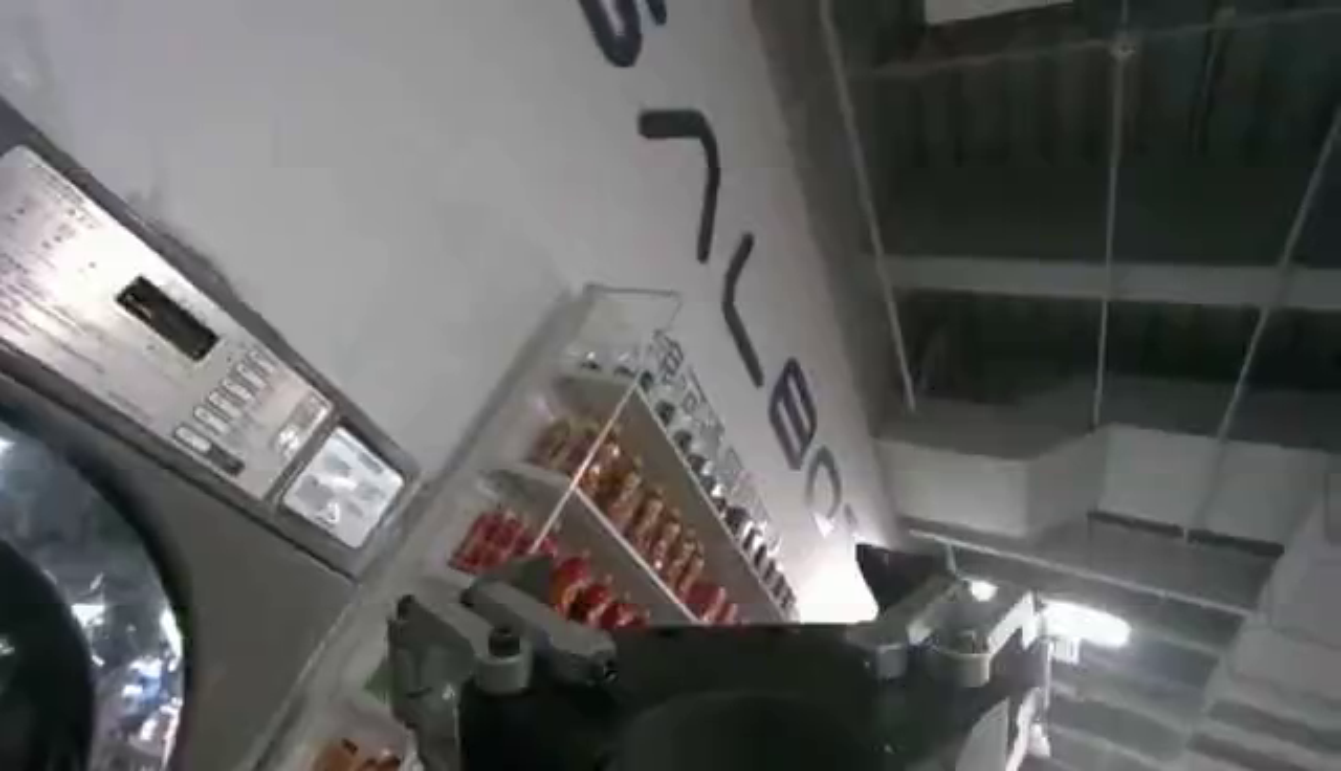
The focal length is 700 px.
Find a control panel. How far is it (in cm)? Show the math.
Pixel: (191, 357)
Edges: (127, 416), (217, 306)
Apparent span = sqrt((217 - 127)**2 + (416 - 306)**2) = 142 px
True span ~ 10.6 cm
Depth = focal length * true span / apparent span = 700 * 10.6 / 142 = 52.3 cm
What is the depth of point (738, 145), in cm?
281.7
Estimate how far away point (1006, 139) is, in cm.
371.7
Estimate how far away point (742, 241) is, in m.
2.959
